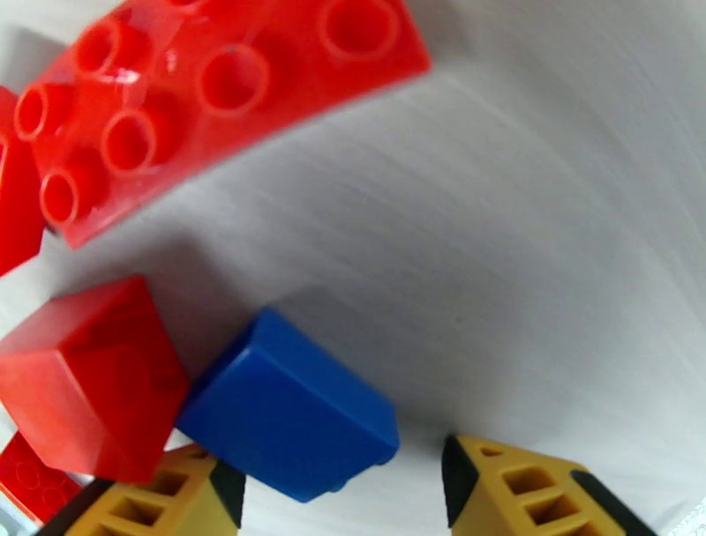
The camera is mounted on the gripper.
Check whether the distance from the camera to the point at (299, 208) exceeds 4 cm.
yes
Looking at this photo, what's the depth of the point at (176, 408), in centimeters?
About 6.8 cm.
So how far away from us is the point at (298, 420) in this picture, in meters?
Estimated at 0.064 m.
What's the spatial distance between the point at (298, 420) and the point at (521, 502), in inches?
1.9 in
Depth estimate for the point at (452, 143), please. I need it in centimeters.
6.2 cm from the camera.
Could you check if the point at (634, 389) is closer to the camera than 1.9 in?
no
